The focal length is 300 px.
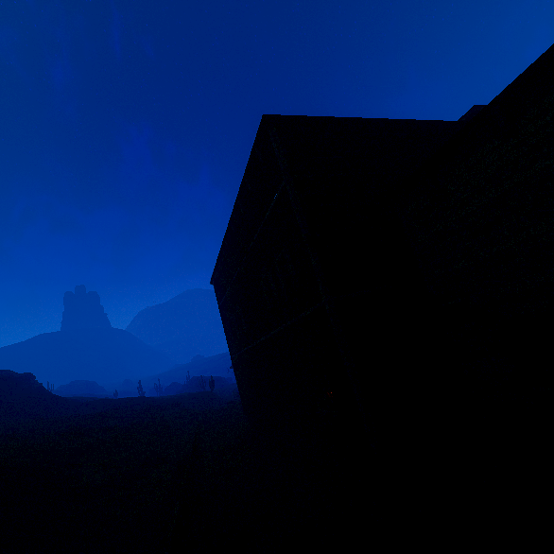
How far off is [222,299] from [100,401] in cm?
3628

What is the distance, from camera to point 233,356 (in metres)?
21.5

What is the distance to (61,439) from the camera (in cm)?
1866

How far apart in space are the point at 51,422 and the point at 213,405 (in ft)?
63.6

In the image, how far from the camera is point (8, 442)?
17.0 m

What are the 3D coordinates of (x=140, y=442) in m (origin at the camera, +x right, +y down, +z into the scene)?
(-9.57, 11.53, 20.60)

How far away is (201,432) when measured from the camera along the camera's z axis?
24.3 meters

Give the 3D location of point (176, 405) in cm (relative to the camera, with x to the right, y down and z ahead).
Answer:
(-1313, 1652, 3840)

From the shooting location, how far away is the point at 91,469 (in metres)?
15.0

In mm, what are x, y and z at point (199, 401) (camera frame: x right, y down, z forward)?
(-11730, 18430, 44165)

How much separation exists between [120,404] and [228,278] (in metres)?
33.6

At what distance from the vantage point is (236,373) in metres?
21.6

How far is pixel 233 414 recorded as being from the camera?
29.9 meters

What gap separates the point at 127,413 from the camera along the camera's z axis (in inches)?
1368

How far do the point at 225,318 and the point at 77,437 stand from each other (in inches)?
475

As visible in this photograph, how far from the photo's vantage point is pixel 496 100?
5.52m

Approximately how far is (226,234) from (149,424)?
1964 centimetres

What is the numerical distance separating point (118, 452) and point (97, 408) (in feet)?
87.5
